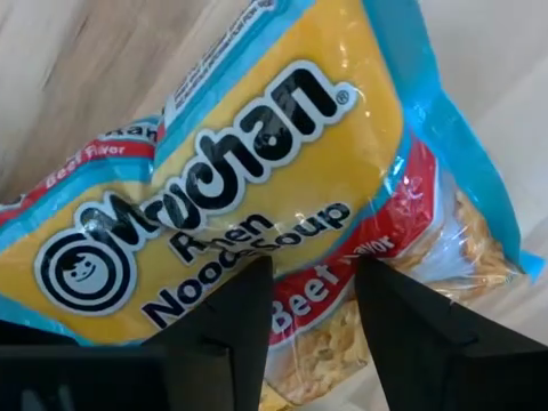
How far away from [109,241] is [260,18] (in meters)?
0.059

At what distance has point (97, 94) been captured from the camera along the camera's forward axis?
0.110 m

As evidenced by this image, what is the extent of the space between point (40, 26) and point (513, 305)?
0.618 ft

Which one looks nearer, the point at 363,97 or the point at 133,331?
the point at 363,97

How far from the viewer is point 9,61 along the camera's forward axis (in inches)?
4.16

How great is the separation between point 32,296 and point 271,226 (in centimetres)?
6.2

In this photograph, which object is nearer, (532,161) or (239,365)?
(239,365)

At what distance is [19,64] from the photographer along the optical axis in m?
0.106

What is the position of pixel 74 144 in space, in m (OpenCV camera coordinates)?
(-0.063, -0.019, 0.117)

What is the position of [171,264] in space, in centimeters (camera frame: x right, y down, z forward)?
(-2.5, 1.4, 9.1)

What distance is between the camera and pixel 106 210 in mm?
84

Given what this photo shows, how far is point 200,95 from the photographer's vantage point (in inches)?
3.06

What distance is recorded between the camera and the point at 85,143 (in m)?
0.117

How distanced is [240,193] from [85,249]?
4.0 cm

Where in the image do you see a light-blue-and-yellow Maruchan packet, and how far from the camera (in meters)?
(252,171), 0.078 meters

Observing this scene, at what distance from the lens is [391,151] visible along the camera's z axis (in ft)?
0.262

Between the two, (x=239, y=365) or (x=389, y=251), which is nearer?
(x=239, y=365)

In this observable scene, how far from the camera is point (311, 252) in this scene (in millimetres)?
92
